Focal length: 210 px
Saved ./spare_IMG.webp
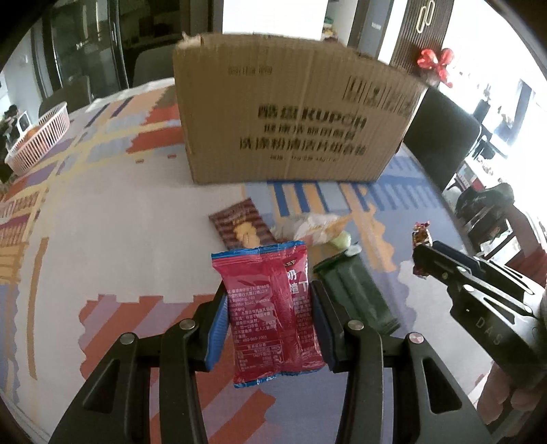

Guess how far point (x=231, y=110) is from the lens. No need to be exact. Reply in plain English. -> Around 15 cm.
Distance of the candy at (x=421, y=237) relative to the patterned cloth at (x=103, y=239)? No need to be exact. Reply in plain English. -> Roughly 31 cm in a straight line.
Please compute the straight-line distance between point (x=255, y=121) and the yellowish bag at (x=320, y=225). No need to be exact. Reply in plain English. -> The distance is about 10 cm.
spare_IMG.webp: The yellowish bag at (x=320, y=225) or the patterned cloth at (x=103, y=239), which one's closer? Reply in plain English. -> That would be the yellowish bag.
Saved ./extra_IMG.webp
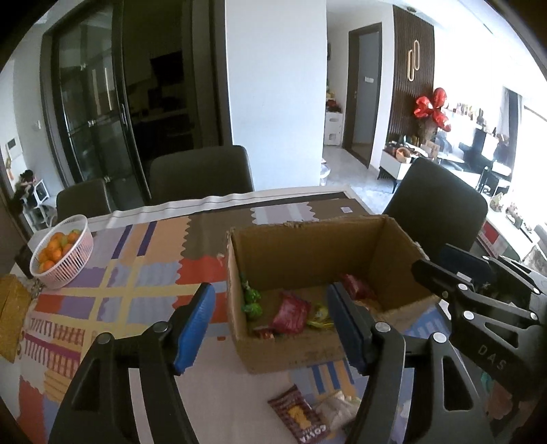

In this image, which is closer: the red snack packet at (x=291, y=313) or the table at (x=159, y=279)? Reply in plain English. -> the red snack packet
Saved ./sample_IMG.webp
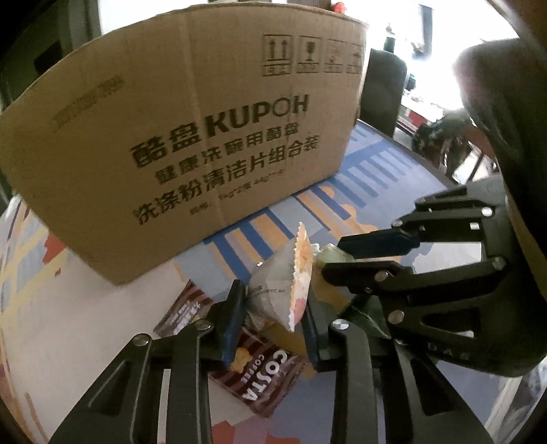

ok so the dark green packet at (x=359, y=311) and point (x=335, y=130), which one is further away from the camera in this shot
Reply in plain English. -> Point (x=335, y=130) is further away.
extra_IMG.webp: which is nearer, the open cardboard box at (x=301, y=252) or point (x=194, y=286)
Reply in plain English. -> The open cardboard box at (x=301, y=252) sits closer.
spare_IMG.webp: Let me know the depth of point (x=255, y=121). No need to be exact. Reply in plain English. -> I'd estimate 16 cm.
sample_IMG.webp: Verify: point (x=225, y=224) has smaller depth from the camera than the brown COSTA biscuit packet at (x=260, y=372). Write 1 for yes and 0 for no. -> 0
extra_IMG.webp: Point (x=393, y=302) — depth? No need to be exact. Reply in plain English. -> Around 27 cm.
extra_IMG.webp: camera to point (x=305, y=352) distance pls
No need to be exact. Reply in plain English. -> Roughly 19 cm from the viewpoint.
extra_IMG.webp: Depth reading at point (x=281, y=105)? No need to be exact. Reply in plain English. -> Close to 111 cm.
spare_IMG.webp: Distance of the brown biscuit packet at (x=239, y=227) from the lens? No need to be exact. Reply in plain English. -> Somewhere near 19 cm.
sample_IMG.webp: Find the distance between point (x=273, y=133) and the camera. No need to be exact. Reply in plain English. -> Roughly 12 cm from the viewpoint.
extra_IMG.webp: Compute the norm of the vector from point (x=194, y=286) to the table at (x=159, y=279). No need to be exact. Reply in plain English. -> Around 8 cm, point to point.
